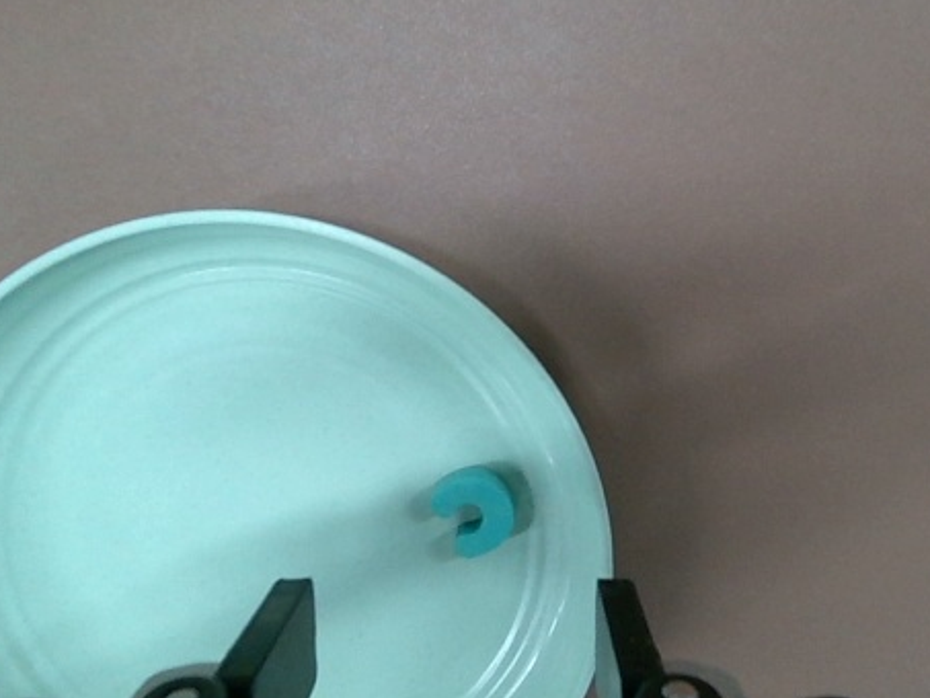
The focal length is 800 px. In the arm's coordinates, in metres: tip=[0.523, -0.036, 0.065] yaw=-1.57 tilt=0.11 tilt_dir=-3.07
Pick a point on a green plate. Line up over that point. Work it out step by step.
Green plate: at (89, 495)
Where the gripper would land: (464, 492)
Offset right in the image ≈ -0.110 m
Offset up in the image ≈ -0.001 m
Image right, in the arm's axes = (cos(yaw), sin(yaw)) = (cos(-1.57), sin(-1.57)) = (0.001, -1.000)
Image up, in the arm's axes = (-sin(yaw), cos(yaw)) = (1.000, 0.001)
Move = offset right × image right + offset up × image up = -0.110 × (0.001, -1.000) + (-0.001) × (1.000, 0.001) = (-0.001, 0.110) m
Goal = tip + move = (0.523, -0.036) + (-0.001, 0.110) = (0.522, 0.074) m
Length of the move = √((-0.001)² + 0.110²) = 0.110 m
Lined up before the move (within 0.02 m)? 0.110 ≥ 0.02, so no
